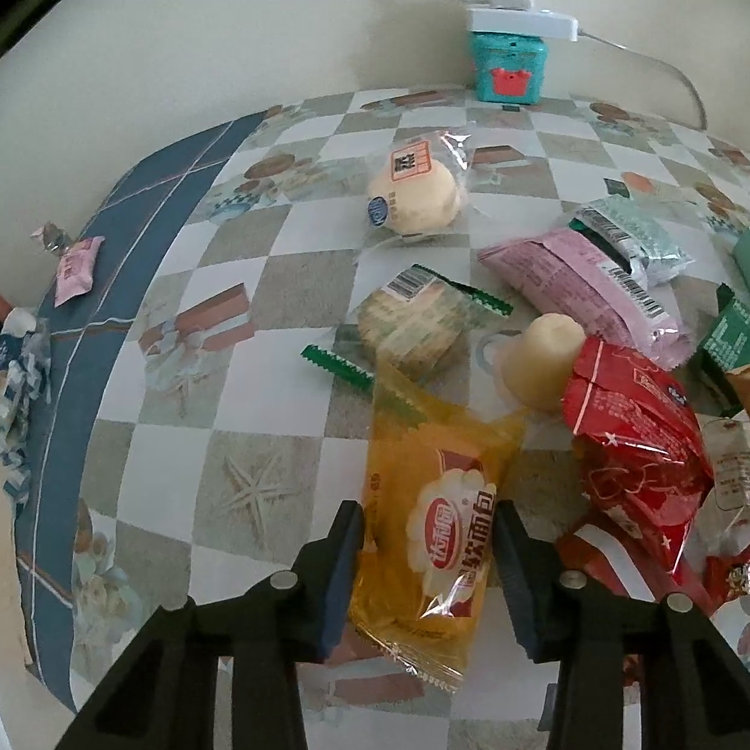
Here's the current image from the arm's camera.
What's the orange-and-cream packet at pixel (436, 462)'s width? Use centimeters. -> approx. 3.9 centimeters
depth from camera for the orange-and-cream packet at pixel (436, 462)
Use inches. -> approx. 4.4 inches
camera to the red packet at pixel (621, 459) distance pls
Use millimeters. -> approx. 99 millimeters
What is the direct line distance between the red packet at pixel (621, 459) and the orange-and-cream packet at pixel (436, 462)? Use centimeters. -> approx. 5.7 centimeters
